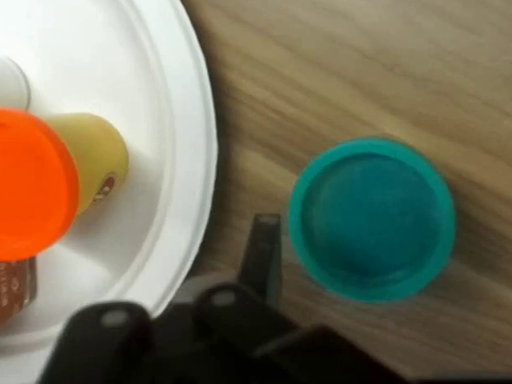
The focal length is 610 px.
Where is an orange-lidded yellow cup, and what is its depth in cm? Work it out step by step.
Pixel: (22, 168)
Endpoints: (23, 258), (30, 115)
Size in the image = √((30 - 23)² + (258 - 115)²) = 143 px
True size ≈ 4.8 cm
Distance = focal length · true size / size in the image = 610 · 4.8 / 143 = 20.5 cm
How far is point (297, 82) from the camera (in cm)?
23.6
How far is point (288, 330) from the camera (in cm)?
10.0
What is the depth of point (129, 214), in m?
0.25
